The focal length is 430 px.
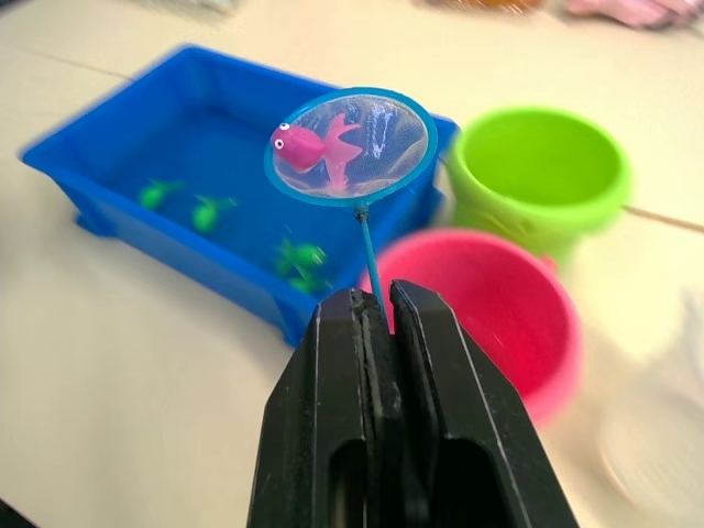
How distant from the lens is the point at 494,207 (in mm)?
254

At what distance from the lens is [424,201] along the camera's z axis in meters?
0.30

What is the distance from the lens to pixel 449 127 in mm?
307

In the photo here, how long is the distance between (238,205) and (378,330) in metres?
0.30

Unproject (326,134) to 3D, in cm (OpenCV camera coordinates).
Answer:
(-1.2, -5.5, 18.8)

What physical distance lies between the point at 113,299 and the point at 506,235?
0.948 ft

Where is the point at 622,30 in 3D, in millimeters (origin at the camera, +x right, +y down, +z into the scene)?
(332, -284, 527)

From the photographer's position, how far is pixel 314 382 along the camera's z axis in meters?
0.06

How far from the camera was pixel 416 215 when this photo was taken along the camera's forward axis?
29.7 cm

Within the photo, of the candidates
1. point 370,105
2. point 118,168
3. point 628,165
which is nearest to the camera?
point 370,105

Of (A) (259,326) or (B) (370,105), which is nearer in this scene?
(B) (370,105)

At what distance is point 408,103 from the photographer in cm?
19.0

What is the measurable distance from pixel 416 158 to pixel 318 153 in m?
0.04

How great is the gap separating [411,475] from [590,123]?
0.949 feet

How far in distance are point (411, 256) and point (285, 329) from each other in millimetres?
102

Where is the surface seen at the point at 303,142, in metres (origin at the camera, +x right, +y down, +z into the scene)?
(-0.022, -0.051, 0.189)

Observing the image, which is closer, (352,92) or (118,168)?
(352,92)

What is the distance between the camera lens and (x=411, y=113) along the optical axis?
7.34 inches

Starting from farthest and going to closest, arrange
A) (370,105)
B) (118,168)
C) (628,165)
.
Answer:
(118,168), (628,165), (370,105)

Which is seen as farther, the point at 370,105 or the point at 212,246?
the point at 212,246

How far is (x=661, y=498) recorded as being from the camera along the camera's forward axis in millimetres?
206

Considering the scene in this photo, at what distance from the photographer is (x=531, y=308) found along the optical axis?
0.23 metres

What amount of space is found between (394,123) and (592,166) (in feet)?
0.57
